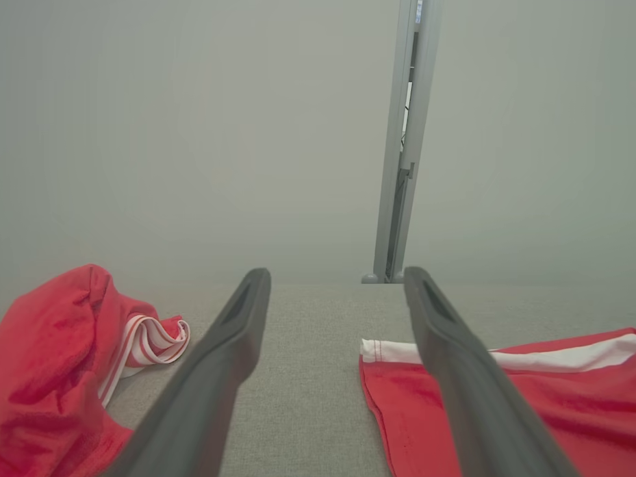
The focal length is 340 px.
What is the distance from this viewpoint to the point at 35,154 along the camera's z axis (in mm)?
686

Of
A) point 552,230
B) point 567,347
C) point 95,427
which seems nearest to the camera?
point 95,427

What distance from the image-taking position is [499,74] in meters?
0.637

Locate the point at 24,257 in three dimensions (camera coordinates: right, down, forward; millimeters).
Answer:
(-650, 43, 772)

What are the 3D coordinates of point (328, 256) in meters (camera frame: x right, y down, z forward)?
(0.026, 0.043, 0.778)

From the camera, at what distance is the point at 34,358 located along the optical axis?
246 mm

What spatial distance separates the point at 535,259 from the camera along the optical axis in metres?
0.777

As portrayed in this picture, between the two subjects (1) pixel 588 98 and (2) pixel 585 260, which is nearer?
(1) pixel 588 98

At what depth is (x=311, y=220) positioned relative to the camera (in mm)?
743

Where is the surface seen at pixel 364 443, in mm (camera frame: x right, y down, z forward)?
(36, 158, 247)

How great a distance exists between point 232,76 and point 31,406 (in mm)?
588

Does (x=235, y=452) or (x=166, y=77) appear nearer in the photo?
(x=235, y=452)

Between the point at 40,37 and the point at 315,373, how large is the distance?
74.0 centimetres

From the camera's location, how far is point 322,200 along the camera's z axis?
72.7 centimetres

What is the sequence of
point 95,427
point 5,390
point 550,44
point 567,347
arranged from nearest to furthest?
1. point 5,390
2. point 95,427
3. point 567,347
4. point 550,44

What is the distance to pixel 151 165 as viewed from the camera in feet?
2.290

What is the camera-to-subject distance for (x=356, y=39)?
0.615m

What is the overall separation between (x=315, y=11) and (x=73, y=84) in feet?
1.503

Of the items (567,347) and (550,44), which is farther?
(550,44)

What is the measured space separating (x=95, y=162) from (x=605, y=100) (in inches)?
40.92

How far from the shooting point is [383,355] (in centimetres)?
30.5

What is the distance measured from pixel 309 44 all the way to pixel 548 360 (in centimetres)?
61.3

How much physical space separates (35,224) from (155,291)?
46.4 cm
